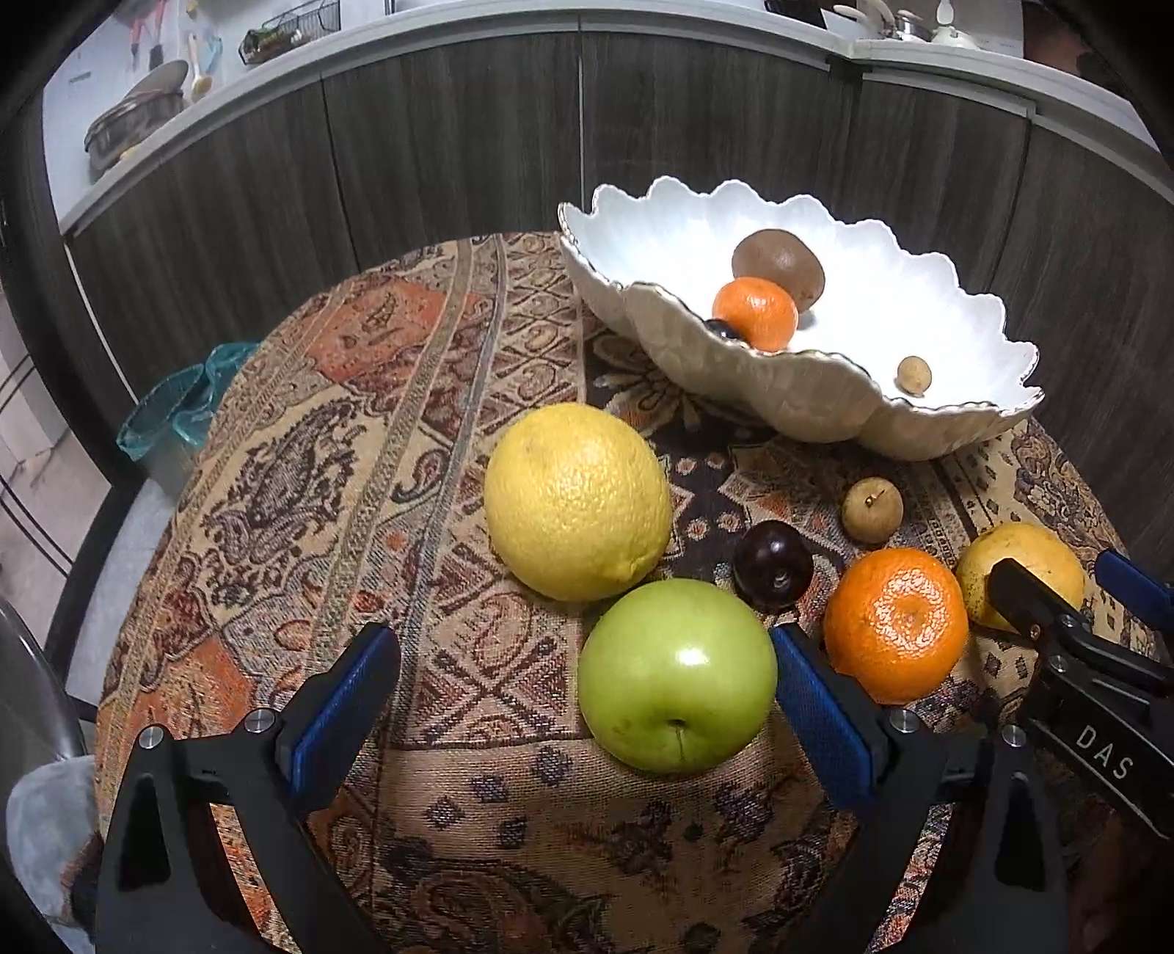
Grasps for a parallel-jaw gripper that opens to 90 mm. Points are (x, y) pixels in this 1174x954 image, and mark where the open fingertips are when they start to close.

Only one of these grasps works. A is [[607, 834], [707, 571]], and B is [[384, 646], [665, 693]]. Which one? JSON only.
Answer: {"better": "A", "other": "finger_hits_object"}

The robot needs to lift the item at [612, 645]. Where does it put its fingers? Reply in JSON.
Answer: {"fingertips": [[562, 626], [777, 758]]}

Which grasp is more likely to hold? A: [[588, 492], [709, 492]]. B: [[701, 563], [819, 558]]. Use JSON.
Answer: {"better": "B", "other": "misses"}

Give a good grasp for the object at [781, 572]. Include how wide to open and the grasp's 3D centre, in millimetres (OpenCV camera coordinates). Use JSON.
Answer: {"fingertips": [[707, 535], [826, 615]], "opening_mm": 49, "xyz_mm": [61, 25, 138]}

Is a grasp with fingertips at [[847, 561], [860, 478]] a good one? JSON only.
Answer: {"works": true}

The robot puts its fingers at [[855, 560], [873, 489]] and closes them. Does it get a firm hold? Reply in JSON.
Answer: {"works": true}

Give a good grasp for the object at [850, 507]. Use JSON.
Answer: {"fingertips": [[864, 584], [867, 470]]}

